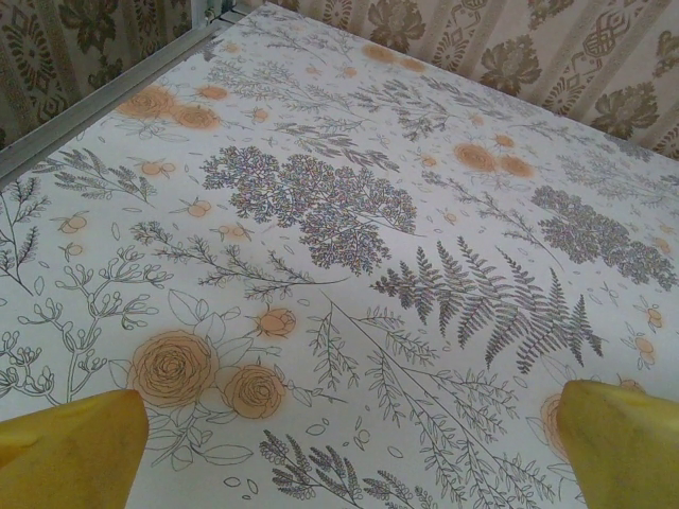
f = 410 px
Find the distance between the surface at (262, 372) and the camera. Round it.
About 21 centimeters.

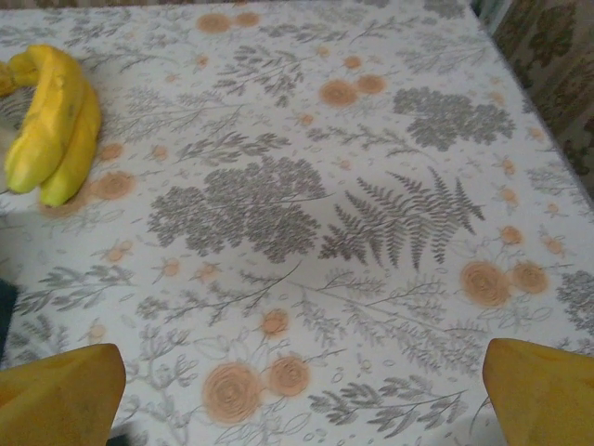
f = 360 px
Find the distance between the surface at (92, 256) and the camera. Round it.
About 29 centimeters.

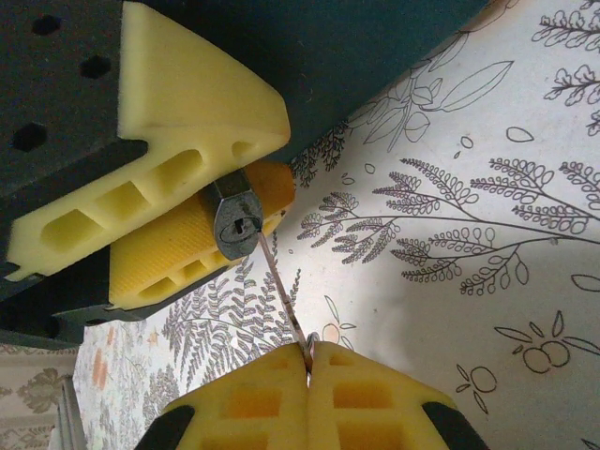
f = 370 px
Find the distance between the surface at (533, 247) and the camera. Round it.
About 8 centimeters.

